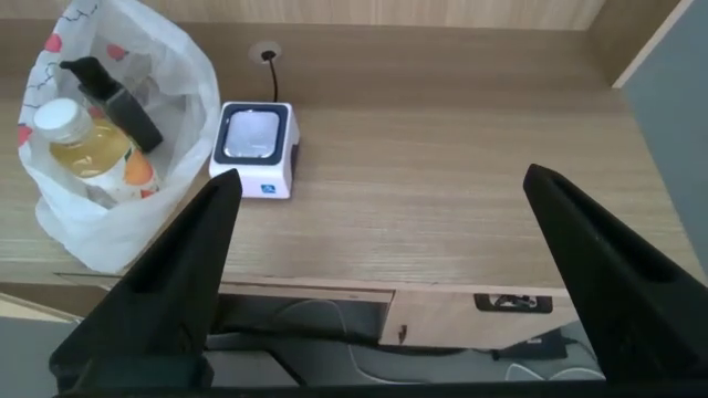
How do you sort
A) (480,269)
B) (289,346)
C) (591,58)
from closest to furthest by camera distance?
1. (480,269)
2. (591,58)
3. (289,346)

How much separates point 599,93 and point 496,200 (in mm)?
250

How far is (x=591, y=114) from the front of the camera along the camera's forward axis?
49.4 centimetres

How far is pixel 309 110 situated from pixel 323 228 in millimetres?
180

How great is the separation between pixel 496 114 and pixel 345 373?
743 millimetres

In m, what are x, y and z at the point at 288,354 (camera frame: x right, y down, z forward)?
(-0.165, 0.414, 0.942)

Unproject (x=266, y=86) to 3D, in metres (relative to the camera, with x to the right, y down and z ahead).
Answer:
(-0.122, -0.156, 0.516)

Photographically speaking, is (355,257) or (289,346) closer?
(355,257)

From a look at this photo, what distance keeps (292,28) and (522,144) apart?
39.4 centimetres

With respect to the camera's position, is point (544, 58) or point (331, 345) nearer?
point (544, 58)

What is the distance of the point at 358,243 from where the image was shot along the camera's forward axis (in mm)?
397

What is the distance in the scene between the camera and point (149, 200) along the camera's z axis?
399 millimetres

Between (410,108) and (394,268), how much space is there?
0.230m

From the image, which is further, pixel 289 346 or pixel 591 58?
pixel 289 346

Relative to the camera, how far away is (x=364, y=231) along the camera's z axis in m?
0.405

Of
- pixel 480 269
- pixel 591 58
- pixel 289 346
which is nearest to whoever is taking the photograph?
pixel 480 269

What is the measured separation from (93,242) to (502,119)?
20.39 inches

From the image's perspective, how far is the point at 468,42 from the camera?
1.875 ft

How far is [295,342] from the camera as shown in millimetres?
951

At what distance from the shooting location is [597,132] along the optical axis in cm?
47.9

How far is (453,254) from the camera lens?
394 millimetres

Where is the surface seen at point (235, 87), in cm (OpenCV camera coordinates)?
(-16.5, -15.4, 51.5)

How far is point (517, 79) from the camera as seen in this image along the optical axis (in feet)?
1.738
